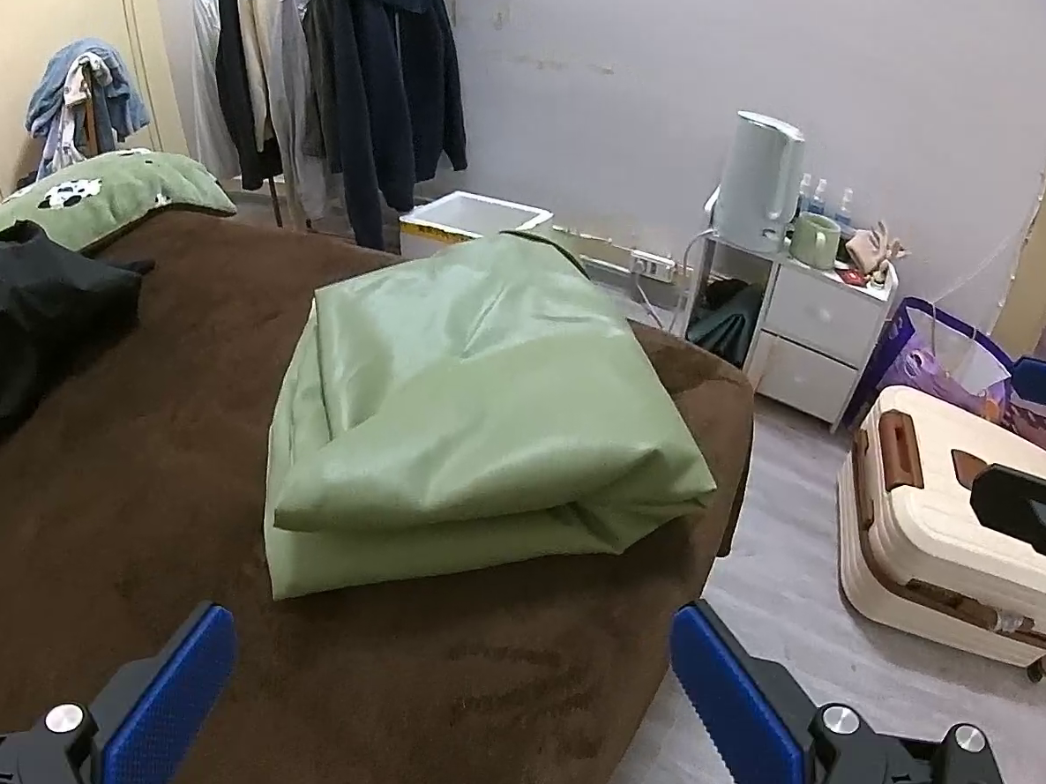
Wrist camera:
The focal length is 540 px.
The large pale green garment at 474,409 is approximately 27.0 cm in width.
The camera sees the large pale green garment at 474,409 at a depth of 33.5 cm.
